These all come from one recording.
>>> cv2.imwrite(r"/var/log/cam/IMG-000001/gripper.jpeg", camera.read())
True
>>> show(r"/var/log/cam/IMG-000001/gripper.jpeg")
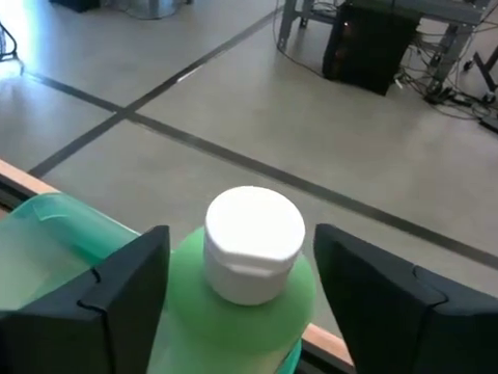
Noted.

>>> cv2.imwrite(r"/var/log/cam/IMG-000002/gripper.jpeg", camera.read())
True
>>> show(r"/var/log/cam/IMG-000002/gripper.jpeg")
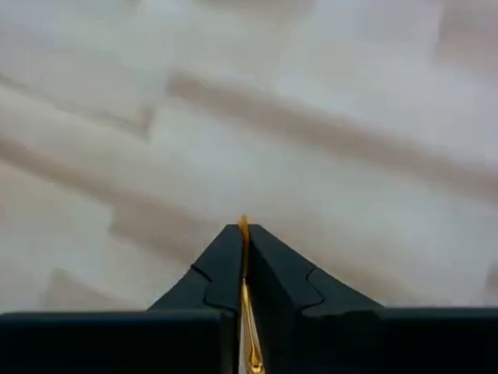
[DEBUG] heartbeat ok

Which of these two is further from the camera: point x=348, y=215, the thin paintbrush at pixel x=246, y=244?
point x=348, y=215
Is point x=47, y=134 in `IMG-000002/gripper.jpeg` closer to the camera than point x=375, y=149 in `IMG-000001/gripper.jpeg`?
Yes
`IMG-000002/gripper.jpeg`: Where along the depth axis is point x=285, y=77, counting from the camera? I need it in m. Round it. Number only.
0.2
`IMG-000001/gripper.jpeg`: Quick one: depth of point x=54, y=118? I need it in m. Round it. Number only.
1.7
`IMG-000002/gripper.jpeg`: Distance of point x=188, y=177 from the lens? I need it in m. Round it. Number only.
0.2
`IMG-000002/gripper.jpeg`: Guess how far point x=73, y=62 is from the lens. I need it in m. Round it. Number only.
0.2
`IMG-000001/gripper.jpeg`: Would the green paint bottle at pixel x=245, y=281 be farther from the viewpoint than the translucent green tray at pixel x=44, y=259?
No
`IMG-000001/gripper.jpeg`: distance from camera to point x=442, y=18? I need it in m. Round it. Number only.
2.1
